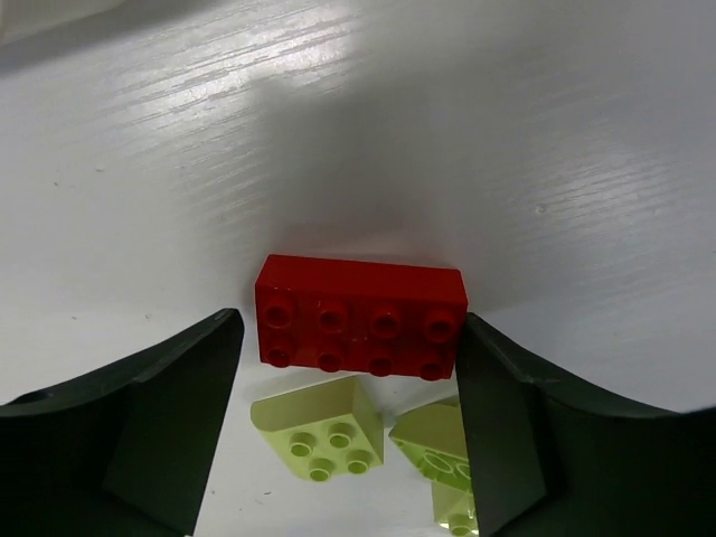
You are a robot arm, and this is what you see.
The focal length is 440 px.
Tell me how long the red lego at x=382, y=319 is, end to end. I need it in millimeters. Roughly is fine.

62 mm

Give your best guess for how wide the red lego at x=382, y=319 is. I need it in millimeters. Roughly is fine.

35 mm

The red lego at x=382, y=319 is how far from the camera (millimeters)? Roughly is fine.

131 mm

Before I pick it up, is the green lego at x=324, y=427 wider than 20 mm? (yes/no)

yes

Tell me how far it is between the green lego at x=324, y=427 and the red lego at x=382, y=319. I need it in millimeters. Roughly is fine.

55 mm

